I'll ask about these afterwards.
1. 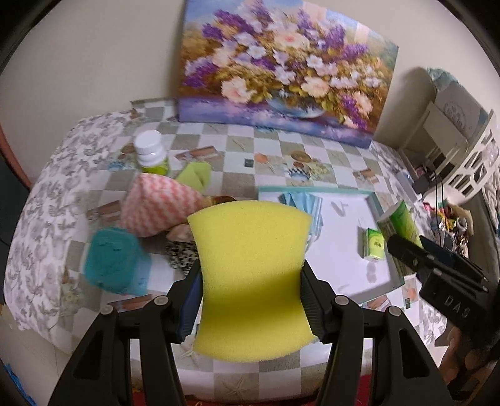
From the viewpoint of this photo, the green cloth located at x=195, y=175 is 36.4 cm away.
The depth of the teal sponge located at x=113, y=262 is 18.9 cm.
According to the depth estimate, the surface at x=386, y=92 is 37.9 cm from the camera.
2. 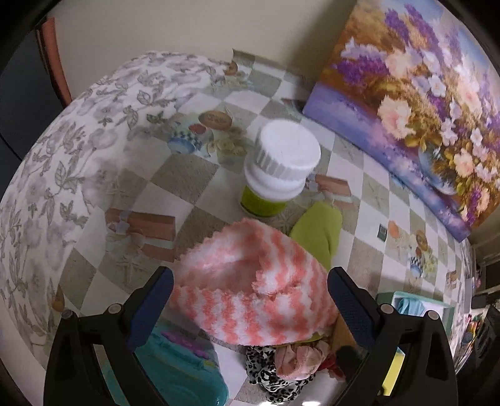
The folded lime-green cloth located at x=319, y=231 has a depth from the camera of 21.1 cm.
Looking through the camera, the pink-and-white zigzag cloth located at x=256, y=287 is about 12.2 cm away.
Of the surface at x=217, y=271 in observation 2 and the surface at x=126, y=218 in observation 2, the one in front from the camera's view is the surface at x=217, y=271 in observation 2.
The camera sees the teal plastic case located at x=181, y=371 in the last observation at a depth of 7.9 cm.
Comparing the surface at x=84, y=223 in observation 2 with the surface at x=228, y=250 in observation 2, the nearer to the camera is the surface at x=228, y=250 in observation 2.
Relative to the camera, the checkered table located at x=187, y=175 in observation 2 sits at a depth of 22.0 cm.
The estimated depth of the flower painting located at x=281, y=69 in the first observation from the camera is 37.1 cm.
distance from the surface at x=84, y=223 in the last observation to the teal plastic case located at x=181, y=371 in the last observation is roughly 20.3 cm
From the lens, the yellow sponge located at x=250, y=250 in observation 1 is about 10.3 cm away.
